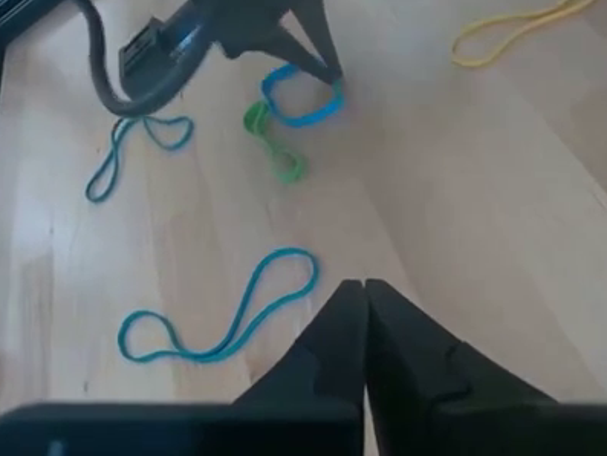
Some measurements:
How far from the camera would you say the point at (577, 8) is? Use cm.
roughly 26.0 cm
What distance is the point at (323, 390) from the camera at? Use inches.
roughly 2.4 in
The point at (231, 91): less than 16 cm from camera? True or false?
false
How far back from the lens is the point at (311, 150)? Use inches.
roughly 11.9 in
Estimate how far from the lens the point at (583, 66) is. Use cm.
roughly 24.3 cm
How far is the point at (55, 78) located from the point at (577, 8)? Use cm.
roughly 47.4 cm
